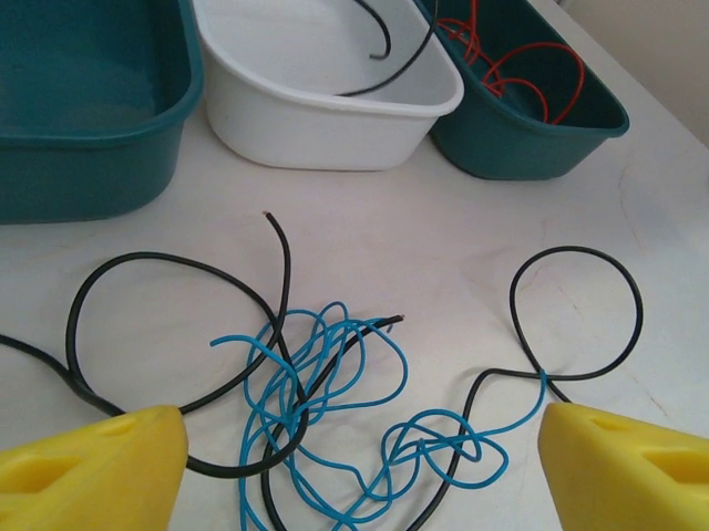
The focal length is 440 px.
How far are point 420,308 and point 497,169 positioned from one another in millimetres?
143

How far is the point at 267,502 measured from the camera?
165 millimetres

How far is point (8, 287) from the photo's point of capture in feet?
0.579

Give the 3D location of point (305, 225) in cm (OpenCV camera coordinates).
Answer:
(-2.9, -2.3, 25.1)

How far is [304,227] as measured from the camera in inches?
9.84

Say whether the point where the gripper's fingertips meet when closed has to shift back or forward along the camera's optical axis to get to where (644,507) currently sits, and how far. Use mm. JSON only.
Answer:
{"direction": "back", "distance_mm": 32}

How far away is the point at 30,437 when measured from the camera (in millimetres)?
152

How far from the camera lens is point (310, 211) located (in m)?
0.258

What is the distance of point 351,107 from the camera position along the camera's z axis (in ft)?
0.734

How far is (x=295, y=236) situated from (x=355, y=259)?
1.43 inches

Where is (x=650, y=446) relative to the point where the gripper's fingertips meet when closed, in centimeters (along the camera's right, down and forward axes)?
(4.7, -0.5, -2.3)

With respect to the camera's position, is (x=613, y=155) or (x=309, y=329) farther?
(x=613, y=155)

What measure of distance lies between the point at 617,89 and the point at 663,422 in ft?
1.599

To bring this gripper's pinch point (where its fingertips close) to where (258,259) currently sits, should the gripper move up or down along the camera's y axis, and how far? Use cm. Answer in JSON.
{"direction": "up", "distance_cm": 3.8}

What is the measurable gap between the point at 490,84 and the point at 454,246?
21.4cm

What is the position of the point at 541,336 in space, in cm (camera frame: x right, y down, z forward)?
(11.5, 4.4, 26.8)

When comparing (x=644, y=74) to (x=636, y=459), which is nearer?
(x=636, y=459)

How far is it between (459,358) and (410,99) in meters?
0.192

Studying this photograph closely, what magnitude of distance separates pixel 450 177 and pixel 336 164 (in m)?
0.100

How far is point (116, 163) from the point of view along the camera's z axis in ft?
0.564

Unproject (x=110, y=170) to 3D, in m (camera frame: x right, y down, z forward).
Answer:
(-0.099, -0.038, 0.174)

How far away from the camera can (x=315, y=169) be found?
276 mm

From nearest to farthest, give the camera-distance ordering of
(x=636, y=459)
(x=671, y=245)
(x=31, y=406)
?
(x=636, y=459), (x=31, y=406), (x=671, y=245)

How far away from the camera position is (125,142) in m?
0.161

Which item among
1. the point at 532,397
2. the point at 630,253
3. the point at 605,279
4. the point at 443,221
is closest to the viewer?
the point at 532,397

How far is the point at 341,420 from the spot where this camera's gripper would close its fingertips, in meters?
0.107

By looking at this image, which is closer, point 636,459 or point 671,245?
point 636,459
